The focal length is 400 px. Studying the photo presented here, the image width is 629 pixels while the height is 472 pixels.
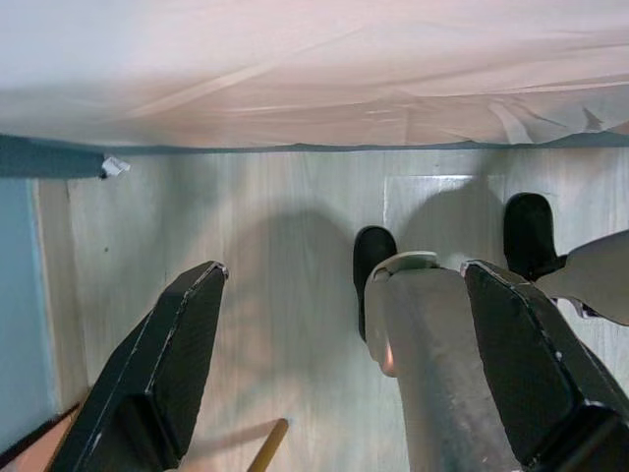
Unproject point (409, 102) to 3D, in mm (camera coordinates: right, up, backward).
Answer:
(63, 92, -278)

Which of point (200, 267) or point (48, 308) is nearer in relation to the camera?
point (200, 267)

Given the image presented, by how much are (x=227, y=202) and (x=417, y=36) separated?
510mm

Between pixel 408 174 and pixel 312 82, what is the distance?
1.363 ft

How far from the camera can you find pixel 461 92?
25.6cm

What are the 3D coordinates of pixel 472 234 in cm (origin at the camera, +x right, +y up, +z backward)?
(24.1, 0.1, -62.8)

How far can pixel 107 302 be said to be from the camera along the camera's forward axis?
69.9cm

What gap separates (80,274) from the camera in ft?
2.290

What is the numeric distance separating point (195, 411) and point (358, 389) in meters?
0.641

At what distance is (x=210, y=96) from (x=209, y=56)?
53mm

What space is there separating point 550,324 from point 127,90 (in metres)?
0.262

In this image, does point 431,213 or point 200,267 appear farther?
point 431,213

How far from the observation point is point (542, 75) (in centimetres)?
22.5

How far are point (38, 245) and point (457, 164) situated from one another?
656 millimetres

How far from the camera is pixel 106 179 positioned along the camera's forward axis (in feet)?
2.223

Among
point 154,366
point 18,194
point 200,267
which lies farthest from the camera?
point 18,194

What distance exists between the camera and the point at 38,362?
62.9 centimetres

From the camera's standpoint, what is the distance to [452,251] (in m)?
0.643

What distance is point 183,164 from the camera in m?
0.657

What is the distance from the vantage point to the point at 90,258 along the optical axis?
2.268 ft

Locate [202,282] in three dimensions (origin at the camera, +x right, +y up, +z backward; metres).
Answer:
(-0.026, -0.011, -0.092)

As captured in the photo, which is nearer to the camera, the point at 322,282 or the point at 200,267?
the point at 200,267

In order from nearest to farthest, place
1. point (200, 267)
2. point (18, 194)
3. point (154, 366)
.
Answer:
point (154, 366), point (200, 267), point (18, 194)
